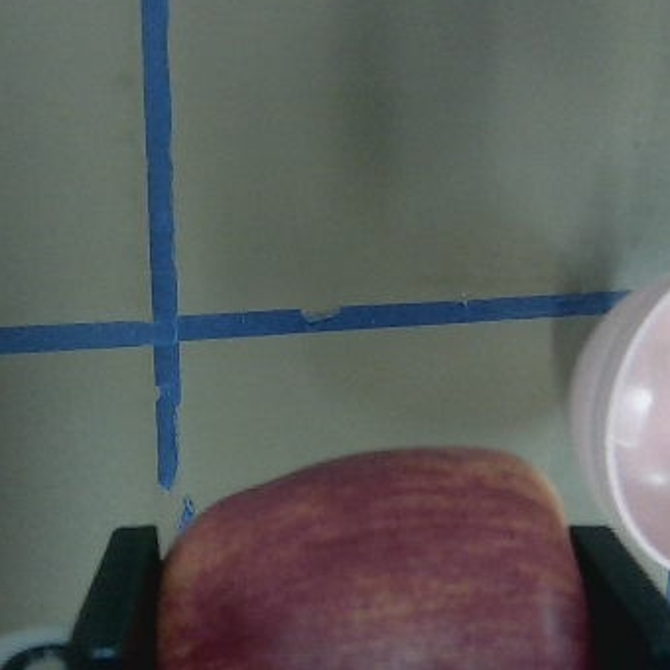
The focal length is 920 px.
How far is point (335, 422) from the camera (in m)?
0.38
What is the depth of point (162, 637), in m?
0.14
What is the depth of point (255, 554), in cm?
14.3
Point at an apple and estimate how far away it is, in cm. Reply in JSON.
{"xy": [373, 641], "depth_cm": 12.9}
